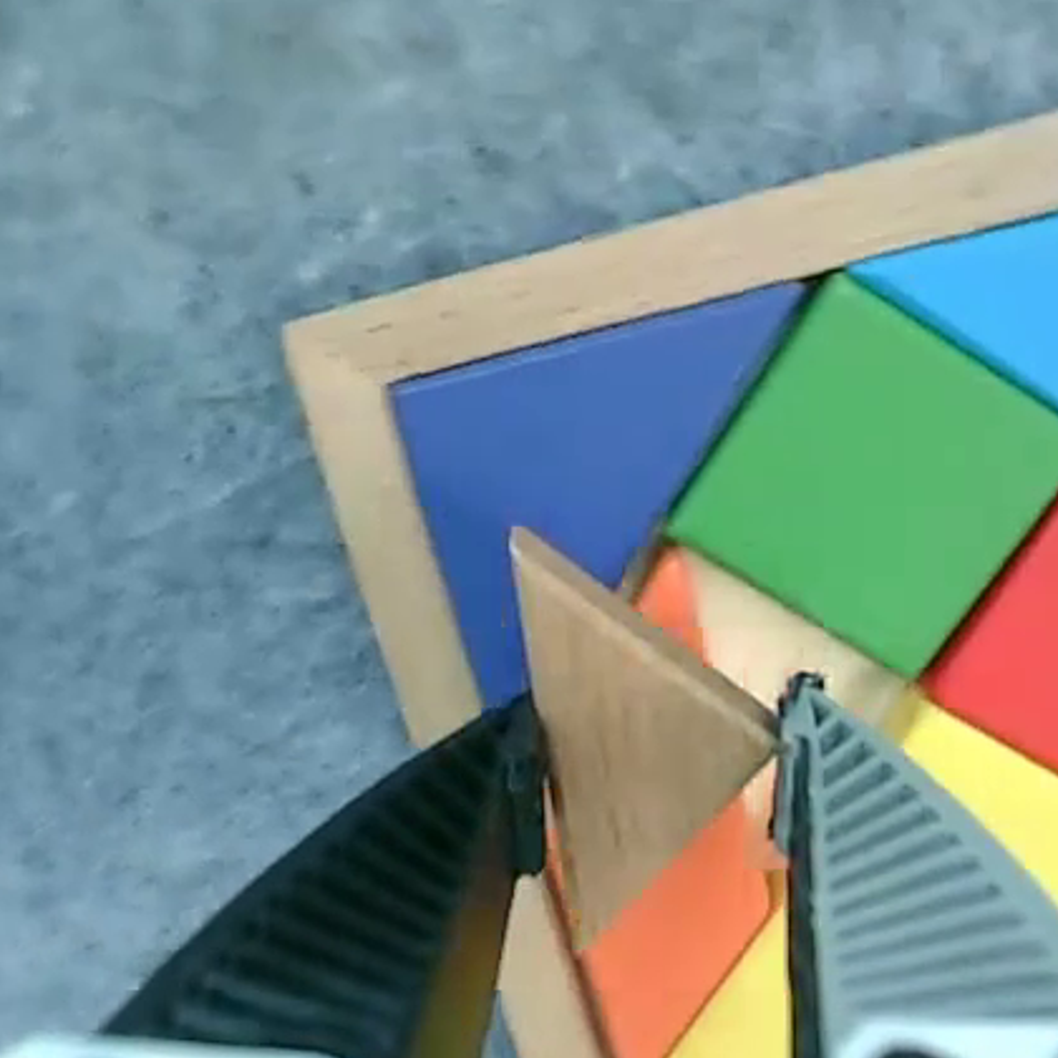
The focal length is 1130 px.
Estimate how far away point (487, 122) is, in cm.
13.1
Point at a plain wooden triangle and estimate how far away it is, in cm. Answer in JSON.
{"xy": [625, 746], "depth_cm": 12.1}
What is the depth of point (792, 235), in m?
0.124
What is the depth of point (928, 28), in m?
0.127
